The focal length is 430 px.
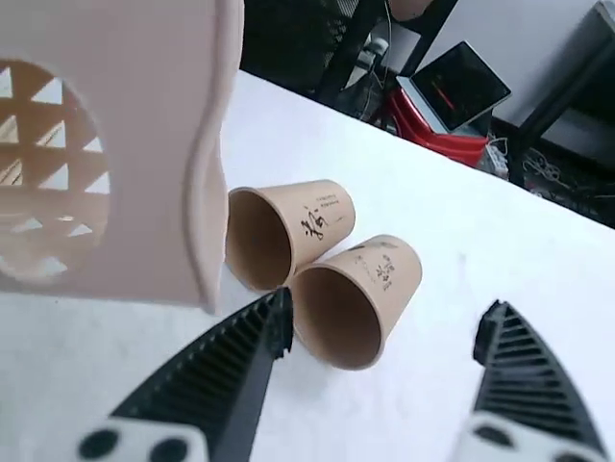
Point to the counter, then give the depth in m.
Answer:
(461, 261), 0.412 m

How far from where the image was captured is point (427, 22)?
5.699 ft

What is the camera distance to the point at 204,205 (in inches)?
3.95

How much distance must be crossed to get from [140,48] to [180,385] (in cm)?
6.8

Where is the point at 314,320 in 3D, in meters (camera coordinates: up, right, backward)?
(-0.064, -0.001, -0.309)

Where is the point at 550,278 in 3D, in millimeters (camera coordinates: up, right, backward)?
(-48, 238, -444)

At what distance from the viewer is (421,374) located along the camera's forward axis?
0.315m

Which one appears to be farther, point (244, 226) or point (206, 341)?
point (244, 226)

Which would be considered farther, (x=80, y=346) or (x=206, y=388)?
(x=80, y=346)

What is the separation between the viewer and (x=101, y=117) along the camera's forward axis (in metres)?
0.091

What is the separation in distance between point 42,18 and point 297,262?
204 millimetres

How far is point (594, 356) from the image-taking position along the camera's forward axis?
1.286ft

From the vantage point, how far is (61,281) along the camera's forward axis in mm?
105

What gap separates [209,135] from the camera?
0.092 metres

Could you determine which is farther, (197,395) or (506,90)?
(506,90)

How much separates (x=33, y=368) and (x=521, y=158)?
7.499 ft

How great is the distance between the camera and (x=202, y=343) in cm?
10.2

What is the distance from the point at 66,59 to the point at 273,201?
0.188 m
